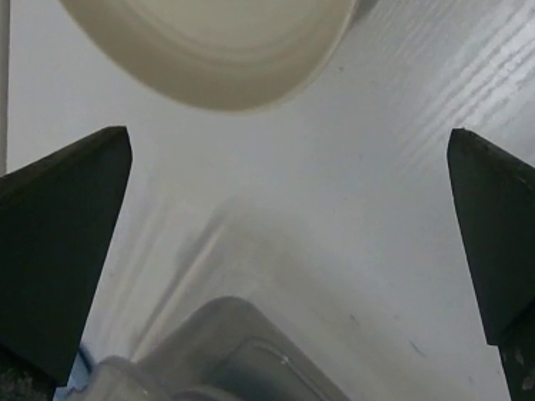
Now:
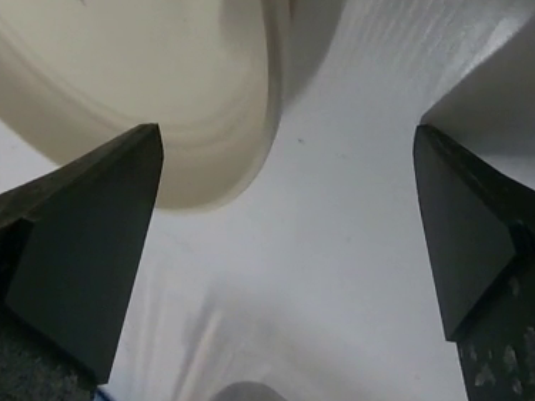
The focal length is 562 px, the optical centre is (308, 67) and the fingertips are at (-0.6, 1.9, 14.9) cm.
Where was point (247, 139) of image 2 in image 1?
[305, 57]
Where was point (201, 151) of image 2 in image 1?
[252, 71]
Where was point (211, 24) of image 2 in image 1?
out of view
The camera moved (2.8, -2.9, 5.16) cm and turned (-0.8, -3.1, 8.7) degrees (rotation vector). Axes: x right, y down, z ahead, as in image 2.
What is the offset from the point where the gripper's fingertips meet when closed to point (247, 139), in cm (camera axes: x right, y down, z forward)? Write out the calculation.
Match in image 1: (305, 57)
Lens distortion: small
Without the rotation = (305, 57) rotated by (0.8, 3.1, -8.7) degrees = (333, 47)
Disparity in y = 47 - 139 = -92 px
Pixels from centre = 47 - 67 = -20 px
Depth = (focal length * move down - pixels from centre * move ahead) / disparity = (562 * (-2.9) - (-20) * 5.16) / (-92) = (-1629.8 - (-103.2)) / (-92) = -1526.6 / (-92) = 16.6 cm
Right of the camera = (x - centre x) * depth / focal length = (247 - 308) * 16.6 / 562 = -1.8 cm
Down from the camera = (y - centre y) * depth / focal length = (139 - 67) * 16.6 / 562 = 2.1 cm
From the fingertips = (right, down, depth) - fingertips = (-1.8, 2.1, 16.6) - (-0.6, 1.9, 14.9) = (-1.2, 0.2, 1.7) cm
Would the fingertips close on that exact spot? maybe
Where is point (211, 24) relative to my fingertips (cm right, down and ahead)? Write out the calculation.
Match in image 1: out of view, so can't triangulate
Depth ≈ 16.0 cm
Right of the camera = (x - centre x) * depth / focal length = (211 - 308) * 16.0 / 562 = -2.8 cm
Down from the camera = (y - centre y) * depth / focal length = (24 - 67) * 16.0 / 562 = -1.2 cm
From the fingertips = (right, down, depth) - fingertips = (-2.8, -1.2, 16.0) - (-0.6, 1.9, 14.9) = (-2.2, -3.1, 1.1) cm
Would the fingertips close on that exact spot? no
